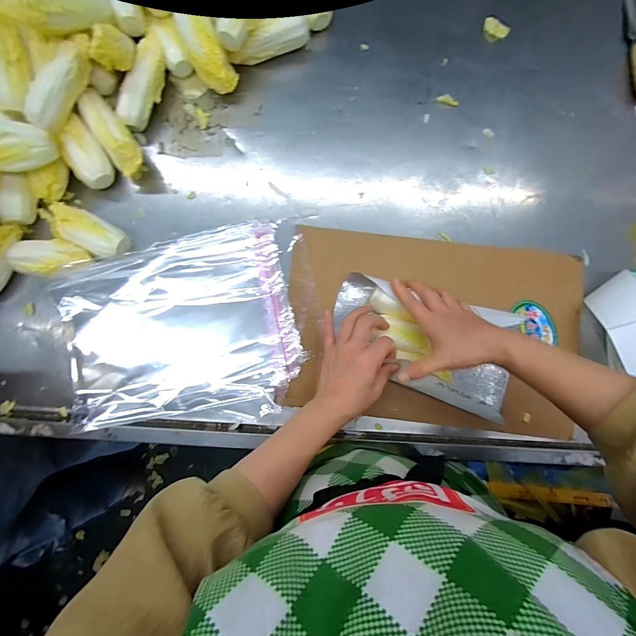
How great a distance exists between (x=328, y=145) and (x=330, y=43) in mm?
168

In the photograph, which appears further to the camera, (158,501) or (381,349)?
(381,349)

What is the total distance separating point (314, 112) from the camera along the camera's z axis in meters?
0.504

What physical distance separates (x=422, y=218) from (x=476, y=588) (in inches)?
17.52

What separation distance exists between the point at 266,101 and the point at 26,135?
0.328m

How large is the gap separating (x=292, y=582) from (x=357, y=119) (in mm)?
567

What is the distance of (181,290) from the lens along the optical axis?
0.482 meters

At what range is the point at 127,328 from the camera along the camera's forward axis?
479mm

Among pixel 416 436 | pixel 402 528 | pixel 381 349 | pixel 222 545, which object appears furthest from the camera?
pixel 416 436

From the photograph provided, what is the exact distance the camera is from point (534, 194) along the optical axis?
50.0 cm

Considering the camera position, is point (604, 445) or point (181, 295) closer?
point (604, 445)

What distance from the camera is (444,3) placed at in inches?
20.36

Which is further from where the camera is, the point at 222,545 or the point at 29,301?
the point at 29,301

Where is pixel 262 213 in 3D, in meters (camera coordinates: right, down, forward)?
(-0.084, -0.159, 0.490)

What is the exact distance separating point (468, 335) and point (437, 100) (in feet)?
1.292

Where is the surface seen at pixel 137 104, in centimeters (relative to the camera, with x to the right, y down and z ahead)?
(-26.0, -30.9, 46.6)

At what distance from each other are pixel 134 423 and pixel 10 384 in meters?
0.208

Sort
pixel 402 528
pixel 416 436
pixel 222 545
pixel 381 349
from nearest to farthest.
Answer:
1. pixel 402 528
2. pixel 222 545
3. pixel 381 349
4. pixel 416 436

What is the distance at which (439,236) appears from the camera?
19.06 inches

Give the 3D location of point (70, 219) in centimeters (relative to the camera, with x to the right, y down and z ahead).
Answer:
(-34.0, -13.5, 44.2)

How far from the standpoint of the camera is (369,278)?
1.442 ft

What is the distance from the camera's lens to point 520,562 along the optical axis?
0.561ft

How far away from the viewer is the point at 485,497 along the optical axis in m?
0.385
